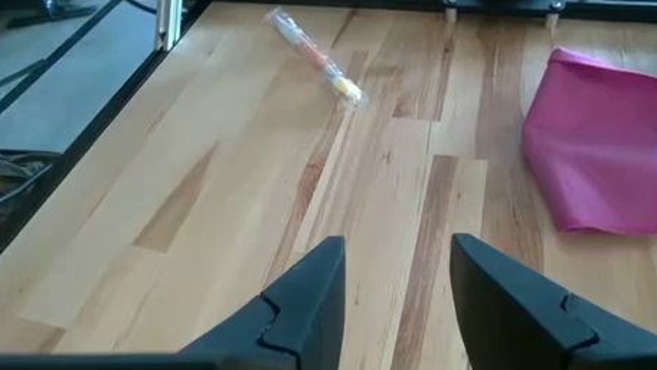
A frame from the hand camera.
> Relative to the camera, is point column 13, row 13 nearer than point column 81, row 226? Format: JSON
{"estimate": false}
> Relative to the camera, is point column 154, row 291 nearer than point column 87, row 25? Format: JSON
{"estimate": true}
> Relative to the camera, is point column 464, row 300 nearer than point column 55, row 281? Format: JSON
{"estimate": true}
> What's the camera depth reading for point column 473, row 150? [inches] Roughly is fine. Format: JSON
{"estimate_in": 15}
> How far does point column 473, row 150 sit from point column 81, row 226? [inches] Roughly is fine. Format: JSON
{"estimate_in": 13}
